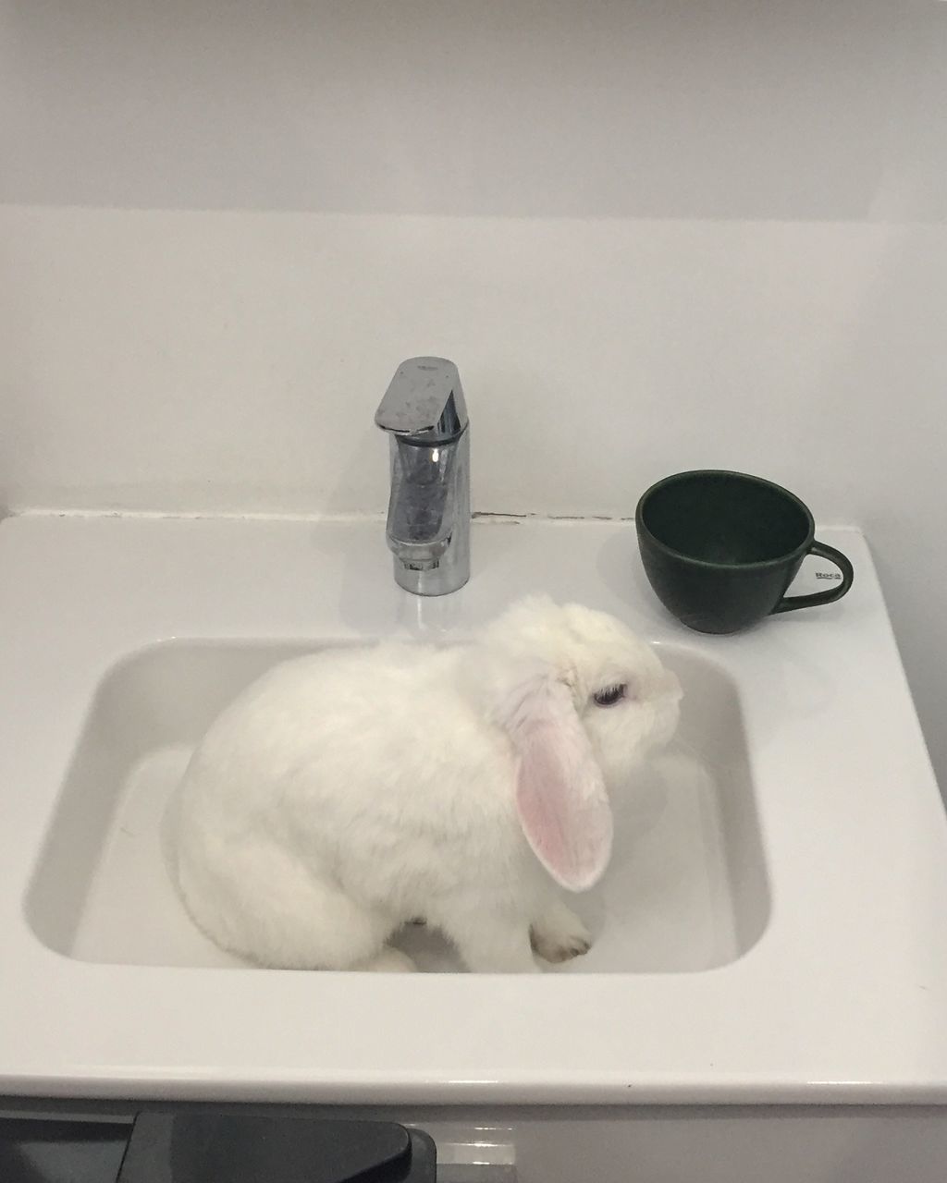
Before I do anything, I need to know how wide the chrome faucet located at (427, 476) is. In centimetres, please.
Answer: 4.2 centimetres
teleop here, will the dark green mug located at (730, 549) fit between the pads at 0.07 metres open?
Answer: no
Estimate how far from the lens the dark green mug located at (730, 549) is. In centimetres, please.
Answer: 99.9 centimetres
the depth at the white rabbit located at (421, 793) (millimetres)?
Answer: 823 millimetres
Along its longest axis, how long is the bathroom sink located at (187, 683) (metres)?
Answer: 0.403 metres
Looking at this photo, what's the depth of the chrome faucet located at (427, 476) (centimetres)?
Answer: 89.5 centimetres
